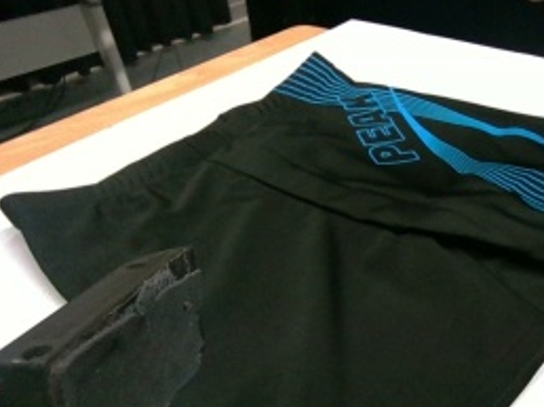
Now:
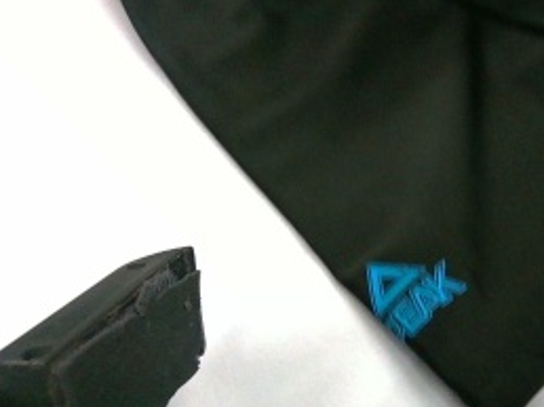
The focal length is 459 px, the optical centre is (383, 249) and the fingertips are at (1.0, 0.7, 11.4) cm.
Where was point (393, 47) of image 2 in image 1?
[266, 254]
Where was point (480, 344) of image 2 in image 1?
out of view
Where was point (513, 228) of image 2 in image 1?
[369, 397]
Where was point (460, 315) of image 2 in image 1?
out of view
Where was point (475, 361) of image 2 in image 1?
out of view
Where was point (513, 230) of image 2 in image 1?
[369, 399]
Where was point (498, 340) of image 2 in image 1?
out of view
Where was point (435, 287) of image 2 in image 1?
out of view
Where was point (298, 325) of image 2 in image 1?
out of view
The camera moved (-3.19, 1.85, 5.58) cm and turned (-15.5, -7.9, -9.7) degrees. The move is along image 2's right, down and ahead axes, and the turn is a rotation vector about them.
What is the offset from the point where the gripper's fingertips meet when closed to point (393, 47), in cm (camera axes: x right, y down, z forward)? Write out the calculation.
Same point in image 1: (266, 254)
Lens distortion: small
Without the rotation = (266, 254) rotated by (15.5, 7.9, 9.7) degrees = (340, 114)
Parallax in y = 114 - 47 = 67 px
Pixels from centre = 114 - 249 = -135 px
Depth = (focal length * move down - pixels from centre * move ahead) / parallax = (459 * 1.85 - (-135) * 5.58) / 67 = (849.15 - (-753.3)) / 67 = 1602.45 / 67 = 23.9 cm
Right of the camera = (x - centre x) * depth / focal length = (393 - 383) * 23.9 / 459 = 0.5 cm
Down from the camera = (y - centre y) * depth / focal length = (47 - 249) * 23.9 / 459 = -10.5 cm
From the fingertips = (right, down, depth) - fingertips = (0.5, -10.5, 23.9) - (1.0, 0.7, 11.4) = (-0.5, -11.2, 12.5) cm
Between the fingers? no
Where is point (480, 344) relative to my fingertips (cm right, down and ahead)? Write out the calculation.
Same point in image 1: out of view, so can't triangulate
Depth ≈ 14.3 cm
Right of the camera = (x - centre x) * depth / focal length = (480 - 383) * 14.3 / 459 = 3.0 cm
Down from the camera = (y - centre y) * depth / focal length = (344 - 249) * 14.3 / 459 = 3.0 cm
From the fingertips = (right, down, depth) - fingertips = (3.0, 3.0, 14.3) - (1.0, 0.7, 11.4) = (2.0, 2.3, 2.9) cm
Between the fingers? no
